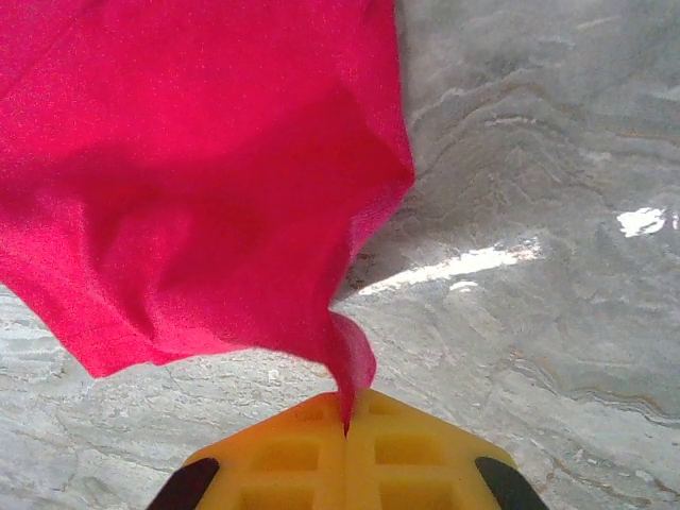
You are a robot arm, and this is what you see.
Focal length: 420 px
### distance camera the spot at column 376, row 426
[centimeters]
7

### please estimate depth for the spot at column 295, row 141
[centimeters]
12

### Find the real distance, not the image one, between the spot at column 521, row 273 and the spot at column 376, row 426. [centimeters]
7

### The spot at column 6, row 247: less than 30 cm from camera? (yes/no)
yes

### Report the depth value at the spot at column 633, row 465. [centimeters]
14

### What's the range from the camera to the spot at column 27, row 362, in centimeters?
22

